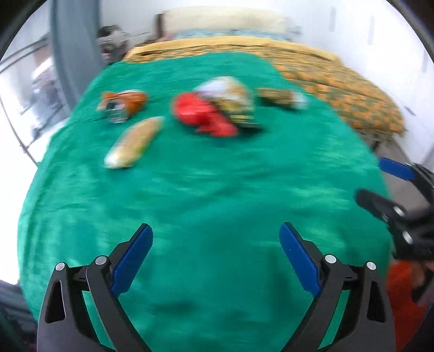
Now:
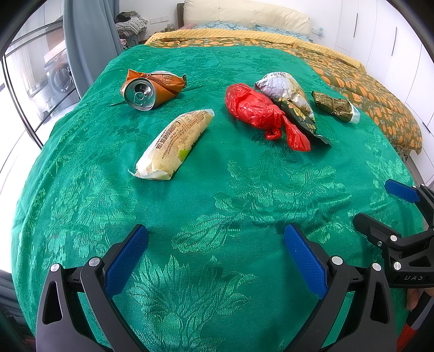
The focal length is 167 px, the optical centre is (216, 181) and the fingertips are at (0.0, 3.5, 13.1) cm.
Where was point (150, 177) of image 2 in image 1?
[113, 166]
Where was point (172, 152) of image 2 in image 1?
[129, 149]
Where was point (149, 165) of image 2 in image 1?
[112, 159]
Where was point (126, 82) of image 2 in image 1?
[103, 101]
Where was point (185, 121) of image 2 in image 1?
[140, 127]
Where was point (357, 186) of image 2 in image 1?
[275, 159]
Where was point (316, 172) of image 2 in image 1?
[240, 151]
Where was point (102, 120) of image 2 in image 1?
[88, 133]
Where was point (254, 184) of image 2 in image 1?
[184, 165]
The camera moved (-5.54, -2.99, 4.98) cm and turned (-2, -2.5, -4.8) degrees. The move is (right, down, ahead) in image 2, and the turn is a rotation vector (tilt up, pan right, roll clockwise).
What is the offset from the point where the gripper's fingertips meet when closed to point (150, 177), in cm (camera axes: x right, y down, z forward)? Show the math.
In image 1: (113, 166)
Lens distortion: too large to triangulate
Estimated depth ≈ 12.0 cm
Right of the camera ≈ -5.0 cm
Down from the camera ≈ -0.3 cm
Offset = (right, down, depth) - fingertips = (-5.0, -0.3, 12.0) - (0.0, 3.5, 13.1) = (-5.0, -3.8, -1.1) cm
Between the fingers? no
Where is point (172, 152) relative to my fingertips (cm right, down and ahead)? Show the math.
In image 1: (129, 149)
Lens distortion: too large to triangulate
Estimated depth ≈ 13.1 cm
Right of the camera ≈ -3.6 cm
Down from the camera ≈ -2.4 cm
Offset = (right, down, depth) - fingertips = (-3.6, -2.4, 13.1) - (0.0, 3.5, 13.1) = (-3.6, -5.9, 0.0) cm
Between the fingers? no
